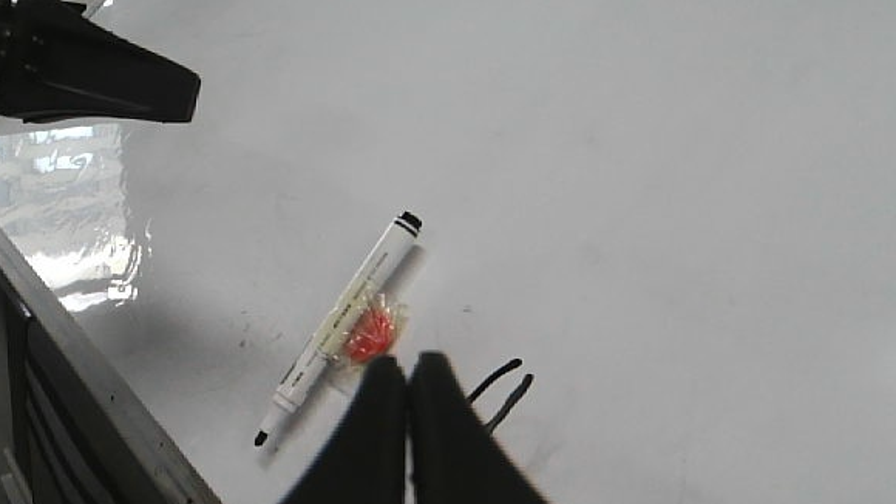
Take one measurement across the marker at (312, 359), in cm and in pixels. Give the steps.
True size ≈ 14.2 cm
Endpoints: (255, 443), (414, 215)
Apparent size = √((414 - 255)² + (443 - 215)²) = 278 px
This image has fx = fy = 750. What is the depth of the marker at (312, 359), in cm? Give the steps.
Distance = focal length · true size / apparent size = 750 · 14.2 / 278 = 38.3 cm
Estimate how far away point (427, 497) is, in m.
0.075
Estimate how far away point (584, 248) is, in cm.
35.5
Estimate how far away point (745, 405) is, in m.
0.281
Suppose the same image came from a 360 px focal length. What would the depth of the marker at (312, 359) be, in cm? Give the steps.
Distance = focal length · true size / apparent size = 360 · 14.2 / 278 = 18.4 cm
